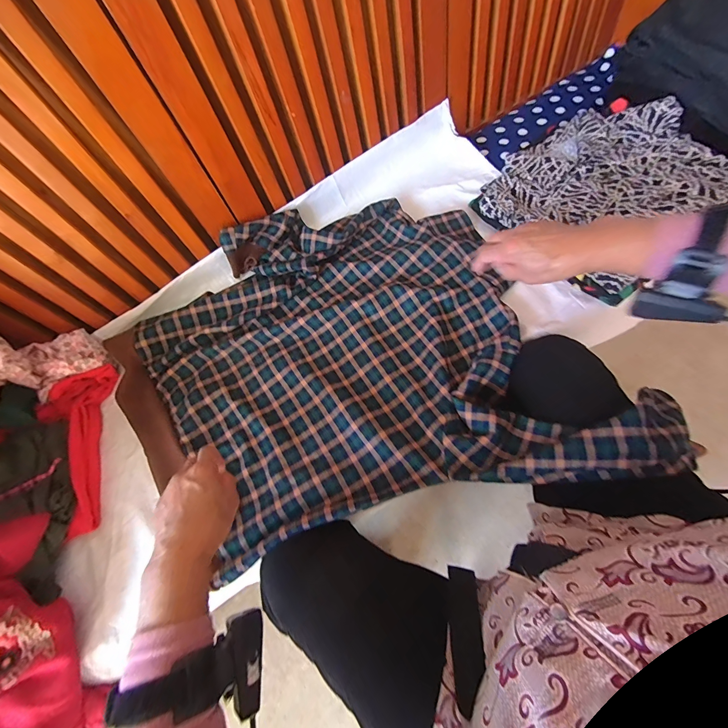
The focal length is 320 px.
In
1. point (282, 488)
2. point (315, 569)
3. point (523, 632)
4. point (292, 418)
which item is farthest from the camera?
point (292, 418)

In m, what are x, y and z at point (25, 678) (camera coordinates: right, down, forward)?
(-0.385, 0.358, 0.359)

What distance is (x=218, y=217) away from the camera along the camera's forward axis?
558 mm

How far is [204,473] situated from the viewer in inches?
13.28

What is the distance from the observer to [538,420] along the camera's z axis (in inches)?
15.79

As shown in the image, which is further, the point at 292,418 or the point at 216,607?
the point at 216,607

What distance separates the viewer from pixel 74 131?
0.406m

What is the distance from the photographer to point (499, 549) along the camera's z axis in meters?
0.723

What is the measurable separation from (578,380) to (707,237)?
0.649 ft

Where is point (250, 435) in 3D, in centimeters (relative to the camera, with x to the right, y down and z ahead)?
(-17.3, 11.0, 48.1)

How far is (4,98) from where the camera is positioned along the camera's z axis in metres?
0.362

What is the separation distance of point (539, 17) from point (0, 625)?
1.269m

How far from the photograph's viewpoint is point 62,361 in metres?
0.510

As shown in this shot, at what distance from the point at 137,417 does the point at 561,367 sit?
0.649 m

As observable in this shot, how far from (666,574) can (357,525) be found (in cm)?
63.6

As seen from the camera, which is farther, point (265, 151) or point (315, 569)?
point (265, 151)

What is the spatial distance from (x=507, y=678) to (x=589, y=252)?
371 mm

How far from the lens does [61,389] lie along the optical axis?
1.685 feet

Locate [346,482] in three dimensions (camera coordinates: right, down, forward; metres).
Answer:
(-0.023, 0.163, 0.434)

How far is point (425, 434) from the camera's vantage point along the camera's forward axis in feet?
1.430

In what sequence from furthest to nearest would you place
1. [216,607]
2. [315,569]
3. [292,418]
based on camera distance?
[216,607] → [292,418] → [315,569]

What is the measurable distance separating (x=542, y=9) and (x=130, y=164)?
0.812 meters
